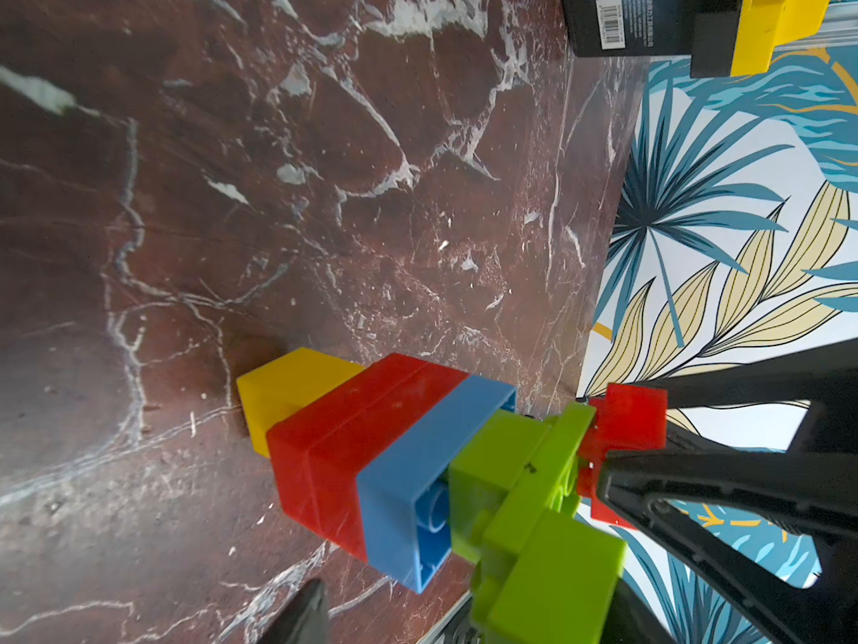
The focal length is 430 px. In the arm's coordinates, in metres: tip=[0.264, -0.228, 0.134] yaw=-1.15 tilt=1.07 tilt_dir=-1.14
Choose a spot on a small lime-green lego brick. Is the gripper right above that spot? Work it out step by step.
Small lime-green lego brick: pixel (540, 627)
Where the gripper would land: (462, 595)
Error right in the image ≈ -0.004 m
Error up in the image ≈ 0.010 m (measured in the arm's xy plane; from this camera angle, the point appears below the landing spot)
Image right, in the arm's axes = (cos(yaw), sin(yaw)) = (cos(-1.15), sin(-1.15)) = (0.408, -0.913)
Image up, in the arm's axes = (-sin(yaw), cos(yaw)) = (0.913, 0.408)
Move = error right × image right + error up × image up = -0.004 × (0.408, -0.913) + 0.010 × (0.913, 0.408) = (0.007, 0.008) m
New position = tip + move = (0.264, -0.228) + (0.007, 0.008) = (0.271, -0.220) m
Distance to move = √(0.007² + 0.008²) = 0.011 m
Lined up (within 0.02 m)? 0.011 < 0.02, so yes
